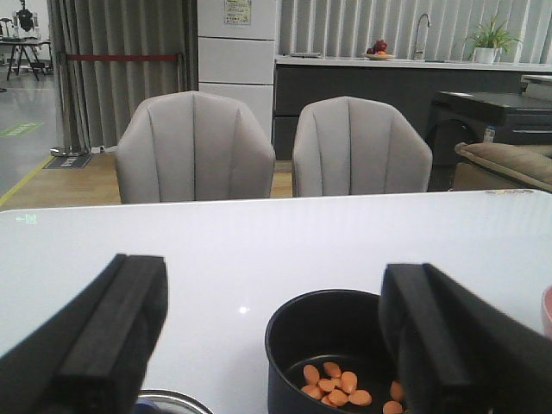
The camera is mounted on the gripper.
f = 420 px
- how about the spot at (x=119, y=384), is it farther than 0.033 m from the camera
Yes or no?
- yes
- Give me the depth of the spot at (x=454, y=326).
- 0.084 m
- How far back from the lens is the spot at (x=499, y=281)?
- 0.673 m
